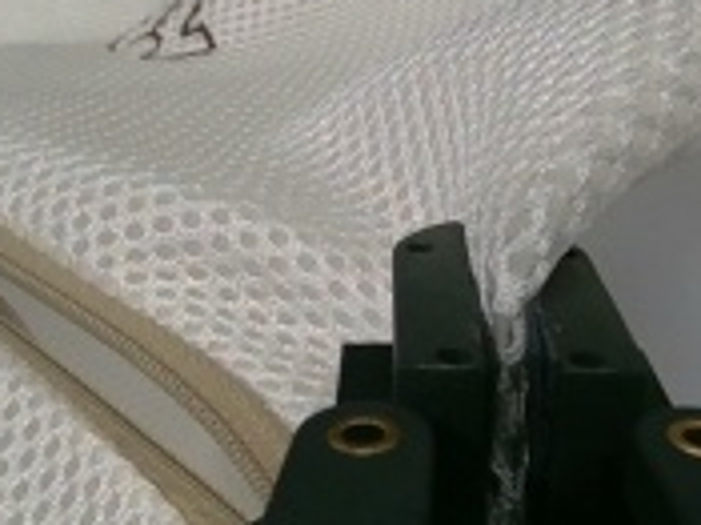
**Question:** Is it the case that the little seen at (502, 286) lies farther from the camera than the zipper seen at (134, 334)? Reply YES or NO.
**Answer:** NO.

**Question:** Find the distance between the surface at (398, 462) and the surface at (650, 226). No need to be exact.
**Answer:** 148 millimetres.

**Question:** Where along the depth axis is the surface at (198, 54), counting from the camera? No need to be exact.
**Answer:** 266 millimetres.

**Question:** What is the distance between the camera and the surface at (134, 18)? No need to be exact.
**Answer:** 297 millimetres.

**Question:** How much distance separates the camera from the surface at (398, 462)? No need to be exact.
**Answer:** 70 millimetres.

**Question:** depth of the surface at (606, 142)
No need to be exact.
**Answer:** 115 millimetres.

**Question:** How distant is the surface at (118, 510) from the zipper seen at (134, 334)? No need to be exact.
**Answer:** 27 millimetres.

**Question:** Say the depth of the surface at (354, 470). No need to be exact.
**Answer:** 69 millimetres.

